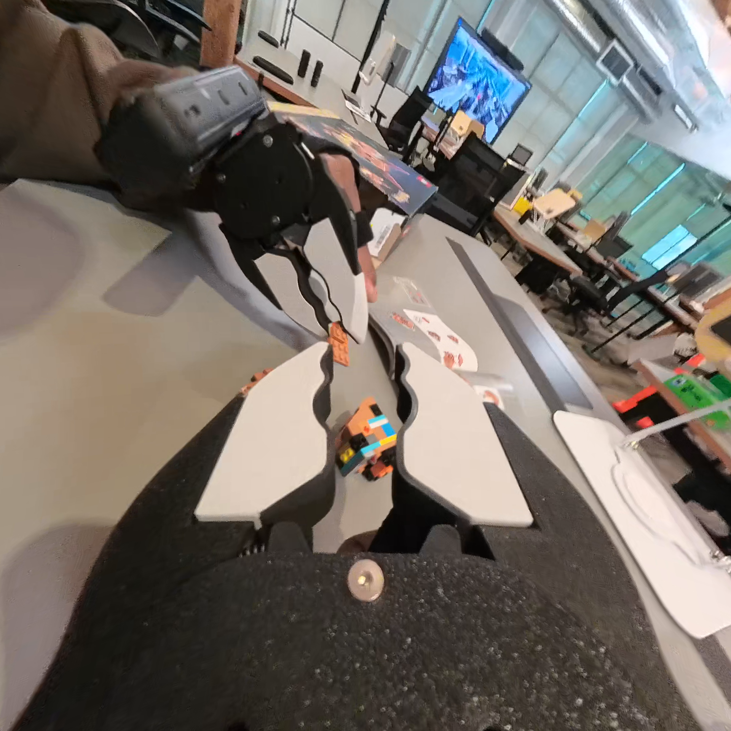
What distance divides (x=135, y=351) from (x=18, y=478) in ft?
0.280

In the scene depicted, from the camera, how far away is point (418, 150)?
15.511 feet

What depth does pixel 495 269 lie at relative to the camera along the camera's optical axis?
71.5cm

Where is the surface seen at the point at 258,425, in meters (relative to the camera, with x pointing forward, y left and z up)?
(0.084, 0.029, -0.016)

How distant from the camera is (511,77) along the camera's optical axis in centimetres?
482.6

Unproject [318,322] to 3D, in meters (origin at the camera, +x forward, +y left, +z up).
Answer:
(0.234, 0.036, 0.033)

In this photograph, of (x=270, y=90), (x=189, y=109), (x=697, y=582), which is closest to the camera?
(x=189, y=109)

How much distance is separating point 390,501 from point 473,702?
0.599ft

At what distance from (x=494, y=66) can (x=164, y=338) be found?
6.747 m

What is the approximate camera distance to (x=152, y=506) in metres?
0.064

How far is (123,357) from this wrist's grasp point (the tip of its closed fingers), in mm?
158

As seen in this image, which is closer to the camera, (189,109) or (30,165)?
(189,109)

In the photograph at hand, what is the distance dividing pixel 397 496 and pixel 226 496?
1.56 inches

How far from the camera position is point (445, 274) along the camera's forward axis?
54.4 centimetres

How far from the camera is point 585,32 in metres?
4.668

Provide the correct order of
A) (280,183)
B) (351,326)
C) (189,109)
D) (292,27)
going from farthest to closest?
(292,27)
(351,326)
(280,183)
(189,109)

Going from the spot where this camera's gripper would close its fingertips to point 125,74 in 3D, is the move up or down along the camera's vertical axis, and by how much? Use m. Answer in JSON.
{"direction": "up", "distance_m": 0.195}

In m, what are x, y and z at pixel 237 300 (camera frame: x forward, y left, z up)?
(0.268, 0.112, 0.057)

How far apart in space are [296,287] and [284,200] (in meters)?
0.056

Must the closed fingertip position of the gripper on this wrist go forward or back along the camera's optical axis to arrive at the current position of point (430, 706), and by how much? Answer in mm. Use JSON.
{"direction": "back", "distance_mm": 106}

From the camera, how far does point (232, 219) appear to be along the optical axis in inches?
8.16

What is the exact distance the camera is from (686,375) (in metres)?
1.269

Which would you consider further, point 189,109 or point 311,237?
point 311,237

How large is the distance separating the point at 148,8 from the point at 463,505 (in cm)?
184.4

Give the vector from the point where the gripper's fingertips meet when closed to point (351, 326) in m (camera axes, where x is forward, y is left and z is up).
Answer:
(0.084, 0.010, 0.021)

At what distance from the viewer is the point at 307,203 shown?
0.637 feet
